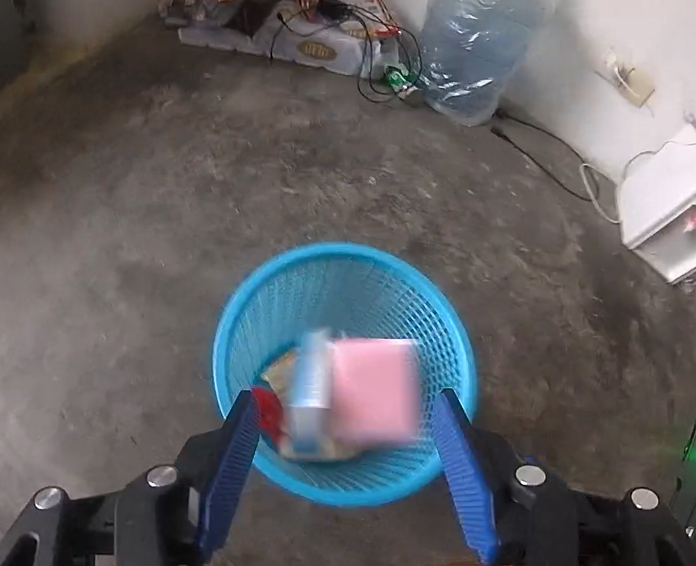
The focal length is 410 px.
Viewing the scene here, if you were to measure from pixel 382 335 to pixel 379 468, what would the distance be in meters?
0.168

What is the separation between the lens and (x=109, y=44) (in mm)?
767

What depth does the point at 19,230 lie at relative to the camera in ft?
1.735

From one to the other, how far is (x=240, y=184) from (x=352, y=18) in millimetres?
541

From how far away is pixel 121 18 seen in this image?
0.763m

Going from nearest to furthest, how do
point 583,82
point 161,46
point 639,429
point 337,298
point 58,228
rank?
point 337,298, point 58,228, point 639,429, point 161,46, point 583,82

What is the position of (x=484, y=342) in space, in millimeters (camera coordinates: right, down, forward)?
(238, 102, 671)

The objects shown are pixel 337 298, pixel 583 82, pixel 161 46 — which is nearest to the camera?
pixel 337 298

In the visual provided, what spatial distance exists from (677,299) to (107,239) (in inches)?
57.34

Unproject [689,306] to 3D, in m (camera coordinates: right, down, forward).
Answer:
(1.089, 0.062, 0.951)

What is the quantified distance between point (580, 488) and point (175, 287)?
0.790m

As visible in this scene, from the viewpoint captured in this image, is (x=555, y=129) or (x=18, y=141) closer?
(x=18, y=141)

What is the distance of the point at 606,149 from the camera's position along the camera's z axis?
3.296 feet

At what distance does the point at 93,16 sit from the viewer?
68.1cm

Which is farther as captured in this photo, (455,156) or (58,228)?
(455,156)

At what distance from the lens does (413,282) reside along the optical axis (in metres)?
0.422

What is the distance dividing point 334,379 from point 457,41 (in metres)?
0.797

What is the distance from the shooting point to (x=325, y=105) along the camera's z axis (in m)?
0.828

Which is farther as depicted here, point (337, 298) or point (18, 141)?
point (18, 141)

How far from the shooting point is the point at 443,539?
505mm

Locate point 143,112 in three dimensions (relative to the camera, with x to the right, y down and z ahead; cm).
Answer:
(-41.6, -35.1, 69.8)

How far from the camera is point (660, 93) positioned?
2.551 ft

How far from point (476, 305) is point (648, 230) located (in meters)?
0.636
